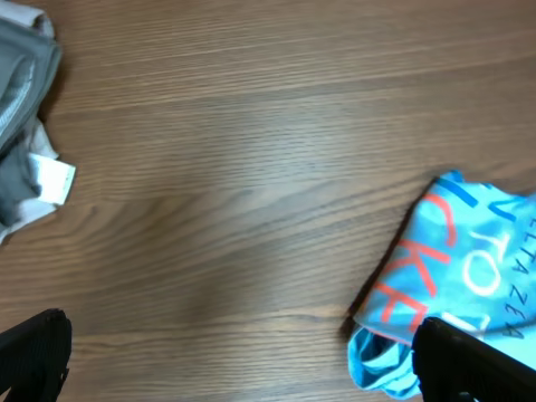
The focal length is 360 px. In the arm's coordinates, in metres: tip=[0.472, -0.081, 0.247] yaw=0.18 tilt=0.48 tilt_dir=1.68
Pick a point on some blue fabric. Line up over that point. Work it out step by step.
Blue fabric: pixel (497, 250)
Where the gripper would land: (234, 241)
Gap right in the image ≈ 0.230 m
Gap up in the image ≈ -0.003 m
Image right, in the arm's axes = (cos(yaw), sin(yaw)) = (cos(0.18), sin(0.18)) = (0.984, 0.179)
Image up, in the arm's axes = (-sin(yaw), cos(yaw)) = (-0.179, 0.984)
Move = gap right · image right + gap up · image up = 0.230 · (0.984, 0.179) + (-0.003) · (-0.179, 0.984) = (0.227, 0.038) m
Goal = tip + move = (0.472, -0.081) + (0.227, 0.038) = (0.699, -0.043) m
Length of the move = √(0.227² + 0.038²) = 0.230 m
Lined up before the move (within 0.02 m)? 0.230 ≥ 0.02, so no
